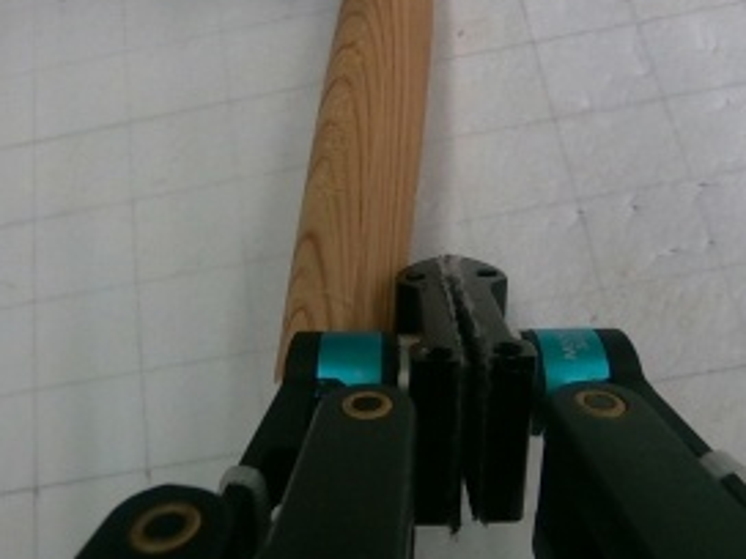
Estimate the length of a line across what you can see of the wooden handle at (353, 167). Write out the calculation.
Physical size: about 2.0 cm
Edges: (312, 161), (414, 178)
Size in the image = sqrt((414 - 312)^2 + (178 - 161)^2) = 103 px
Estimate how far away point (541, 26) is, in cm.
13.5
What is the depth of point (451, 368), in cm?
7.7
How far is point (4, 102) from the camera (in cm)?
14.5
